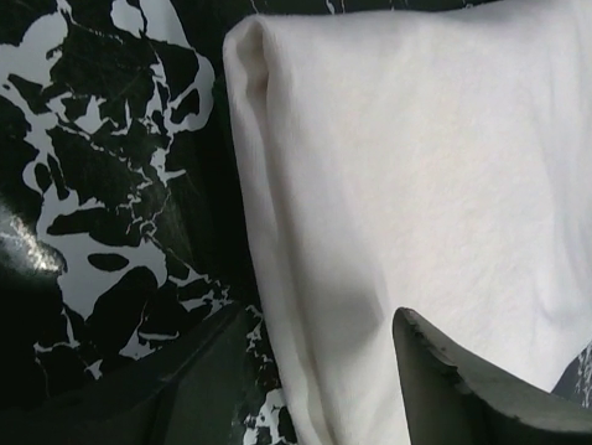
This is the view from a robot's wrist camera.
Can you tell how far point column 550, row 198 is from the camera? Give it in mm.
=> 209
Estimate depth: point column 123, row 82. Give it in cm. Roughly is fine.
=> 12
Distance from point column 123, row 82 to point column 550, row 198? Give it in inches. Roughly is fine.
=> 7
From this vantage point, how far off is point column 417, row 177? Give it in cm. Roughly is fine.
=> 15
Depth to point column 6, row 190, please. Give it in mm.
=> 109
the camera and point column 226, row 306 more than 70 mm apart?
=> yes
